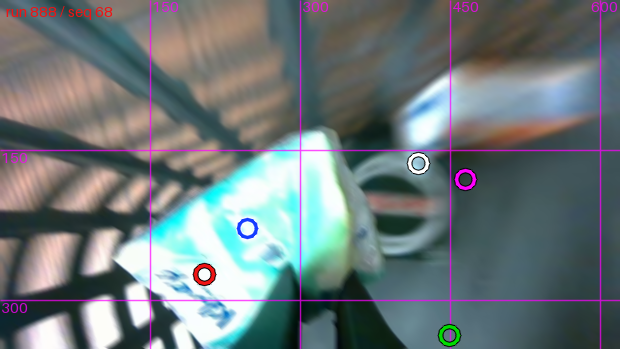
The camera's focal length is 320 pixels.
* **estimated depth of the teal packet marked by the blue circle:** 3.8 inches
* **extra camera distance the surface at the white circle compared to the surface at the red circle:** 4.0 inches
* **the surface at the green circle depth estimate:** 7.5 inches
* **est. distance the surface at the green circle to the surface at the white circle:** 4.3 inches
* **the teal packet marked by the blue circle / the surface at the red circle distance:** 0.9 inches
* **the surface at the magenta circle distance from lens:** 7.9 inches
